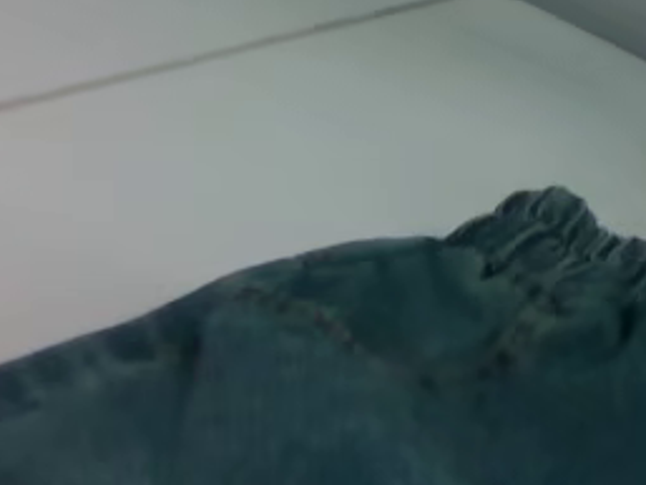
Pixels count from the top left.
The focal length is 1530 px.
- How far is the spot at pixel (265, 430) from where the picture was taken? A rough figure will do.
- Approx. 40 cm
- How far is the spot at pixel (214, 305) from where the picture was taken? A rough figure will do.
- Approx. 45 cm
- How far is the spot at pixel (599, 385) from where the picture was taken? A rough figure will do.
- Approx. 45 cm
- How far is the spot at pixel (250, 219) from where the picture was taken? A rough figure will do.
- Approx. 52 cm
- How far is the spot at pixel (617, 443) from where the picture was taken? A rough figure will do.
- Approx. 43 cm
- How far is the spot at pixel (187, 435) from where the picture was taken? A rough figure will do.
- Approx. 39 cm
